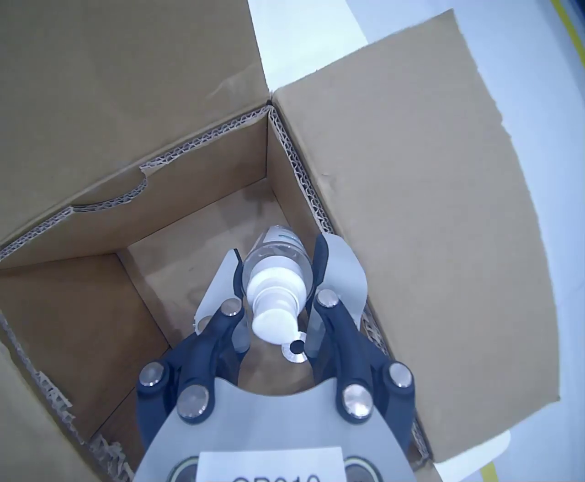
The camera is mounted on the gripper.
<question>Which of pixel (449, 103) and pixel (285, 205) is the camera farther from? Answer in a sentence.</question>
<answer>Pixel (285, 205) is farther.</answer>
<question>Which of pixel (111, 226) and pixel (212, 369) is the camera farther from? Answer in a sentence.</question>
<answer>Pixel (111, 226) is farther.</answer>
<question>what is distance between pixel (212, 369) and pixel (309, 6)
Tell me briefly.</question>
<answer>approx 44.0 cm</answer>
